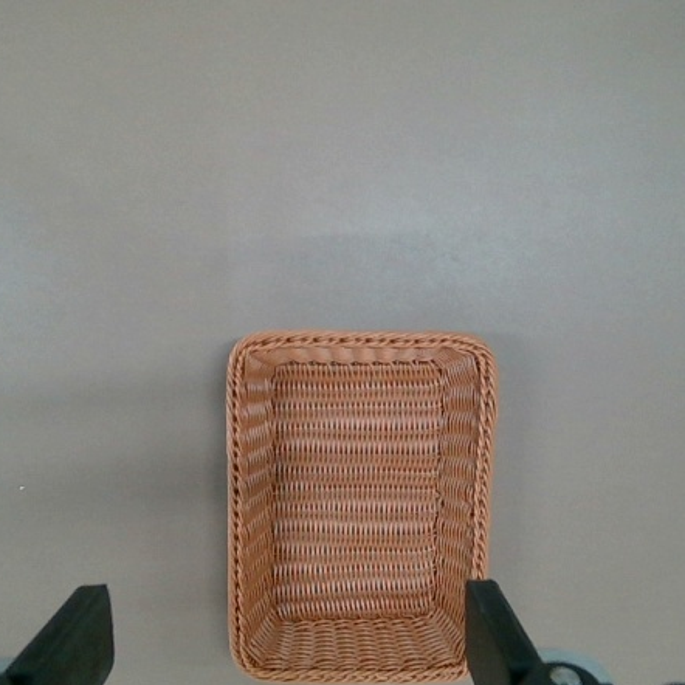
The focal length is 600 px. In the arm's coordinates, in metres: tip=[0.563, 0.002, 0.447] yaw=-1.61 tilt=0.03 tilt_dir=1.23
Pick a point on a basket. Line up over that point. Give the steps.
Basket: pixel (361, 433)
Spot straight below the gripper: (328, 387)
Gap right in the picture ~ 0.033 m
Gap up in the picture ~ -0.047 m
Picture right, in the arm's axes = (cos(yaw), sin(yaw)) = (cos(-1.61), sin(-1.61)) = (-0.039, -0.999)
Picture up, in the arm's axes = (-sin(yaw), cos(yaw)) = (0.999, -0.039)
Move = gap right * picture right + gap up * picture up = 0.033 * (-0.039, -0.999) + (-0.047) * (0.999, -0.039) = (-0.048, -0.031) m
Goal = tip + move = (0.563, 0.002) + (-0.048, -0.031) = (0.515, -0.029) m
Length of the move = sqrt((-0.048)**2 + (-0.031)**2) = 0.057 m
Already lined up (within 0.02 m)? 0.057 >= 0.02, so no
